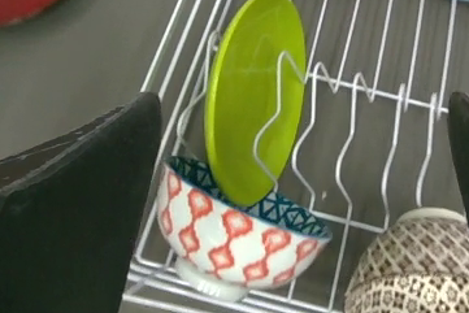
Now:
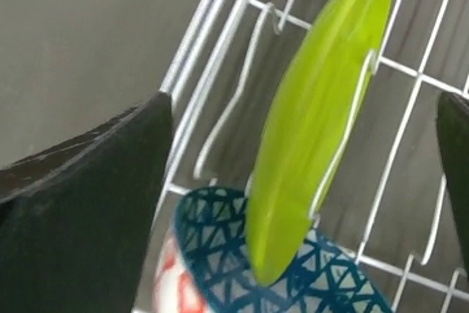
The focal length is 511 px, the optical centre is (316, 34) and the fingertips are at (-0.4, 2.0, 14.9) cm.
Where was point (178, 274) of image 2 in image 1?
[186, 193]
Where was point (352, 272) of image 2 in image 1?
[301, 213]
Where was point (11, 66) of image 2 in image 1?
[58, 115]
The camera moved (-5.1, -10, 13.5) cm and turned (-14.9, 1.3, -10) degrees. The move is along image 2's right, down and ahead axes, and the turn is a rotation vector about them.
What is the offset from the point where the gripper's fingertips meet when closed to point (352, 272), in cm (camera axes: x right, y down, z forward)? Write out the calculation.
In image 1: (301, 213)
Lens distortion: small
Without the rotation = (301, 213) rotated by (14.9, -1.3, 10) degrees = (272, 68)
Shift in y = 68 − 272 = -204 px
Pixels from centre = 68 − 34 = 34 px
Depth = (focal length × move down − pixels from centre × move ahead) / shift = (511 × (-10) − 34 × 13.5) / (-204) = (-5110 − 459) / (-204) = -5569 / (-204) = 27.3 cm
Right of the camera = (x − centre x) × depth / focal length = (352 − 316) × 27.3 / 511 = 1.9 cm
Down from the camera = (y − centre y) × depth / focal length = (272 − 34) × 27.3 / 511 = 12.7 cm
Offset = (right, down, depth) − fingertips = (1.9, 12.7, 27.3) − (-0.4, 2.0, 14.9) = (2.3, 10.7, 12.4) cm
Would closing now pinch that exact spot? no
